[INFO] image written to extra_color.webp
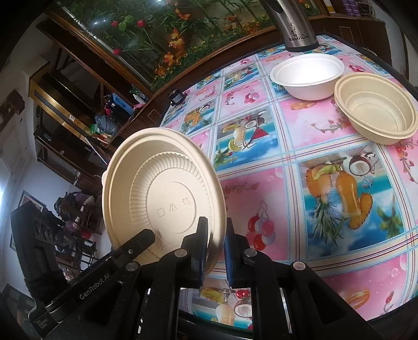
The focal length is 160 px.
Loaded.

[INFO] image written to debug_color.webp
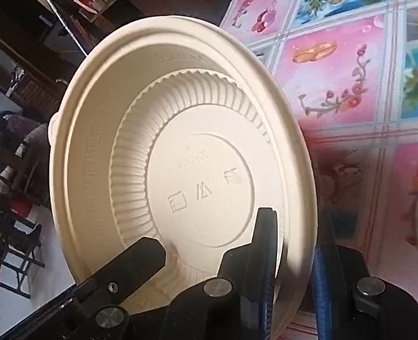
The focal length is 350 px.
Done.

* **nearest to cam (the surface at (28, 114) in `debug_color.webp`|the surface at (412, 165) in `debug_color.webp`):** the surface at (412, 165) in `debug_color.webp`
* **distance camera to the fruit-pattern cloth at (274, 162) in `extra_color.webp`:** 0.221 m
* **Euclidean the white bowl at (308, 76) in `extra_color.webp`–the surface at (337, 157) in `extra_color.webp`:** 0.208 m
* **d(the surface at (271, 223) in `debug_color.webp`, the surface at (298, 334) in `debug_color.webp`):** 0.146 m
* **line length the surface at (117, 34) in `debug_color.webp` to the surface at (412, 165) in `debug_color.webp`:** 0.198 m
